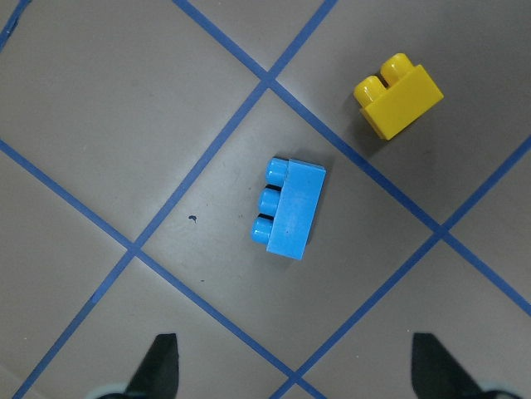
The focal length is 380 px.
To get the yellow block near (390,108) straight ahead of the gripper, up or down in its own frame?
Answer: Go up.
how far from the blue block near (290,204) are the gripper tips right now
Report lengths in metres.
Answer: Looks like 0.229m.
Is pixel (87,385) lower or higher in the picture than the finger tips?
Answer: Pixel (87,385) is lower in the picture.
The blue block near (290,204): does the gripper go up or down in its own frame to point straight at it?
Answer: Shift up.
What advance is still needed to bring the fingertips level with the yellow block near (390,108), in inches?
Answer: That'd be 8.4in.
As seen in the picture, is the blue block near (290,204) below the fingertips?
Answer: No.
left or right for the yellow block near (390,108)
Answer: Right.
